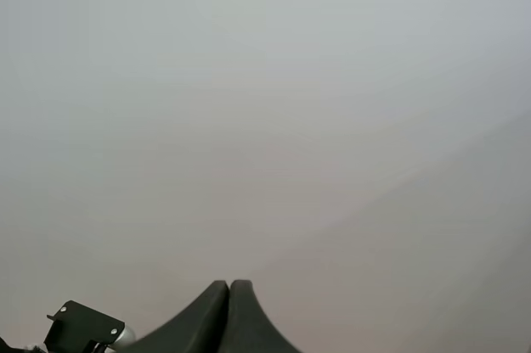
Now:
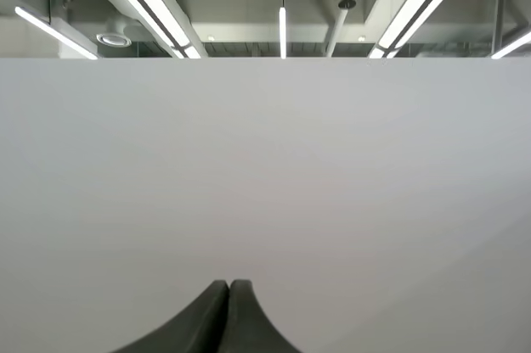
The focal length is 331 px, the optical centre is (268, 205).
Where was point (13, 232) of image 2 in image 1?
out of view
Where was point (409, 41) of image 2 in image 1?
out of view
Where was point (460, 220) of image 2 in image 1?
[492, 91]
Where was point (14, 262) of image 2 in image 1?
[5, 151]
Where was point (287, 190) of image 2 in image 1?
[292, 59]
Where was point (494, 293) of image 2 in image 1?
[511, 172]
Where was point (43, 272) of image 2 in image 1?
[38, 161]
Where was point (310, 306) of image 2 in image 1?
[316, 188]
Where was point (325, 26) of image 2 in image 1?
out of view
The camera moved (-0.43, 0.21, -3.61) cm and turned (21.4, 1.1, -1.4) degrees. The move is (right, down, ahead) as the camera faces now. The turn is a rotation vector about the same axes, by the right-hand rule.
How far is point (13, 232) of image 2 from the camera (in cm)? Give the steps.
Match in image 1: out of view, so can't triangulate
Estimated depth ≈ 52.0 cm
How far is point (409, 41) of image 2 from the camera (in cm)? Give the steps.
Match in image 1: out of view, so can't triangulate
Estimated depth ≈ 399.3 cm
